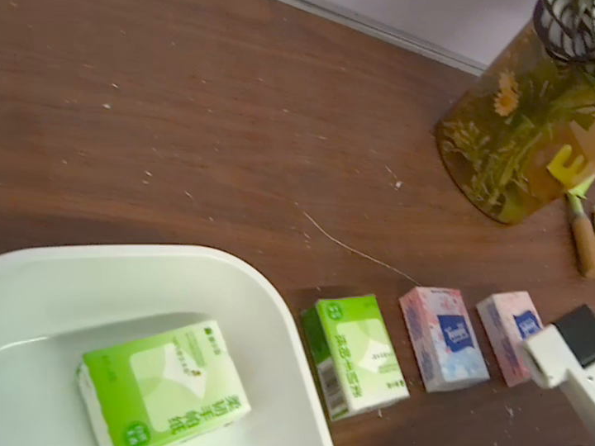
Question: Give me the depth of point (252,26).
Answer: 51.8 cm

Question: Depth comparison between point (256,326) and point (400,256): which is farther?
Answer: point (400,256)

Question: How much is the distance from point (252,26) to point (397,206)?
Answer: 20.1 cm

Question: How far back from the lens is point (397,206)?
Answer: 49.8 cm

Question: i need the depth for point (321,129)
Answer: 49.6 cm

